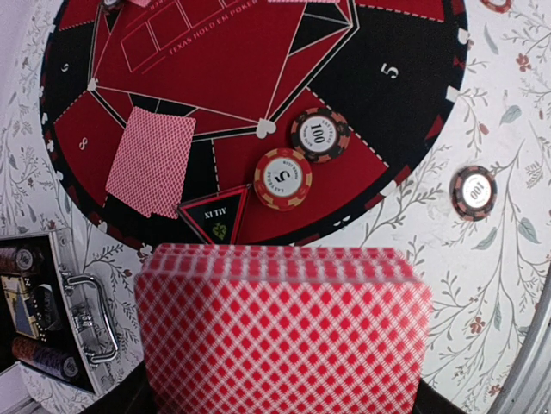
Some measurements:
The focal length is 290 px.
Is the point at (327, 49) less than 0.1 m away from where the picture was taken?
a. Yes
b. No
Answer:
b.
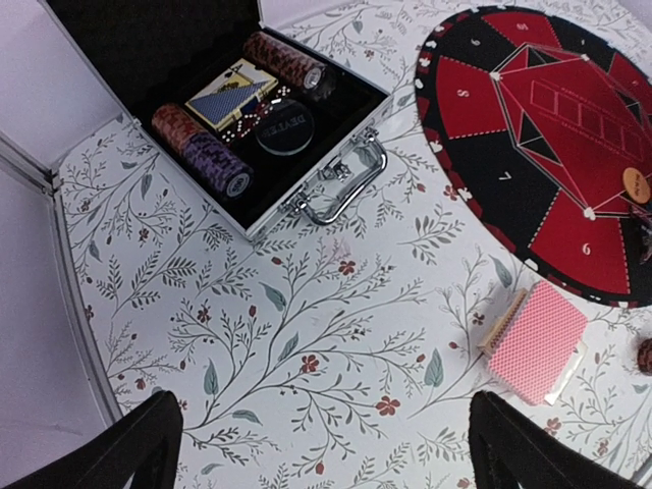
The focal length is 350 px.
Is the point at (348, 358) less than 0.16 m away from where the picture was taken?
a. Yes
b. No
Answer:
b.
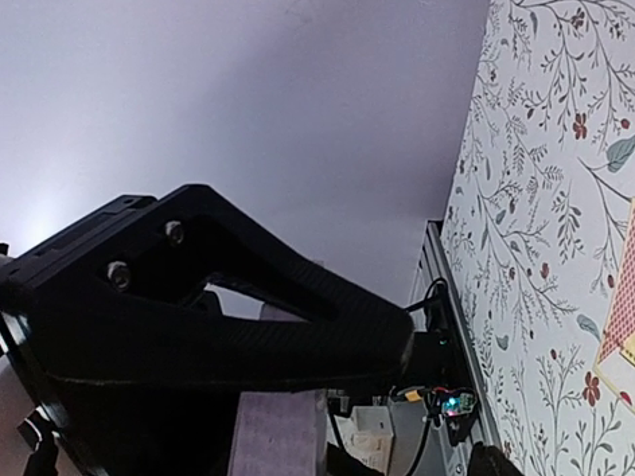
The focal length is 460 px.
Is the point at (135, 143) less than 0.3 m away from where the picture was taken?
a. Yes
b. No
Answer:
b.
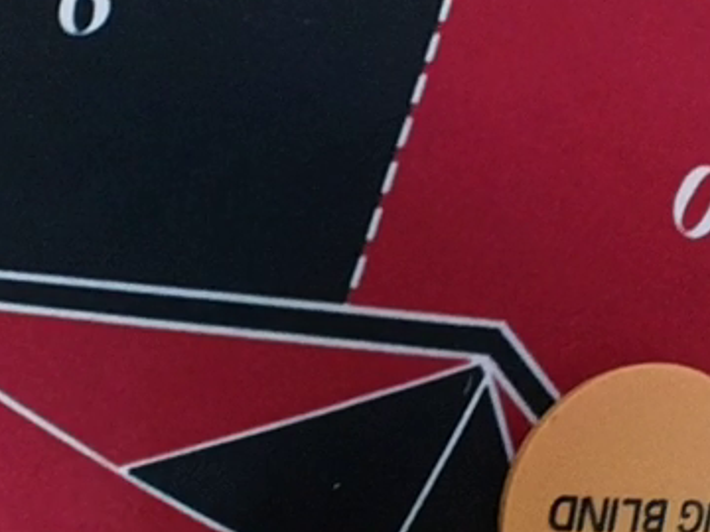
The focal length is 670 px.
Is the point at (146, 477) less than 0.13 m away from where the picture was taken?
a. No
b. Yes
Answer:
b.
